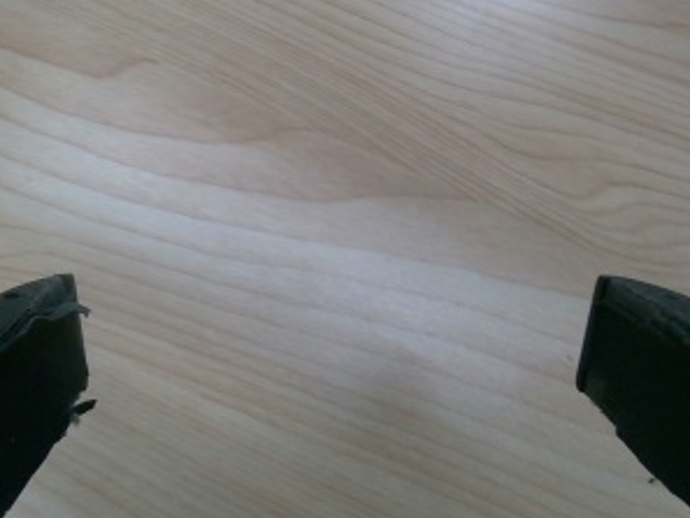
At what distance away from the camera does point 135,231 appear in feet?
0.459

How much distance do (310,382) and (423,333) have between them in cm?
3.5

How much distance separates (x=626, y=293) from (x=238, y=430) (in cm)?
9.6

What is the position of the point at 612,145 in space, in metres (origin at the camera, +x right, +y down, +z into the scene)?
(0.086, -0.037, 0.174)

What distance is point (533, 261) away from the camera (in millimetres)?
159

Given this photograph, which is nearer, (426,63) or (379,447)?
(379,447)

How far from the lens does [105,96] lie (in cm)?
14.9

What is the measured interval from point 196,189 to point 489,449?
11.0 centimetres

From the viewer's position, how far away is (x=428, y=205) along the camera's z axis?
15.8 cm

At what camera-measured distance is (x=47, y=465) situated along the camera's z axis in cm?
12.1

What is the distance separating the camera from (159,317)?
13.5 centimetres

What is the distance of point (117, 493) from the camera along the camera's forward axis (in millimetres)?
122

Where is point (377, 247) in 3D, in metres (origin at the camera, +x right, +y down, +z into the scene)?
(0.009, -0.003, 0.151)

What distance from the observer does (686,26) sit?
7.58 inches

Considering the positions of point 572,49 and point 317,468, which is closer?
point 317,468

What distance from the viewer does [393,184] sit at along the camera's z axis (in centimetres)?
15.7

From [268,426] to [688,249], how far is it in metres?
0.140

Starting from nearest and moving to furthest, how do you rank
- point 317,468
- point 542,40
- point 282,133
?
point 317,468
point 282,133
point 542,40

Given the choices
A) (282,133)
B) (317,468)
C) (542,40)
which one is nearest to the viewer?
(317,468)

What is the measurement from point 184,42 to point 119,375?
0.105m

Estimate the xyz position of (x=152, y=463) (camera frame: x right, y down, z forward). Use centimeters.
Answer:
(-5.0, 5.3, 12.6)

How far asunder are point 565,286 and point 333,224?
7.2 centimetres

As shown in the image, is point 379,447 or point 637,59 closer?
point 379,447
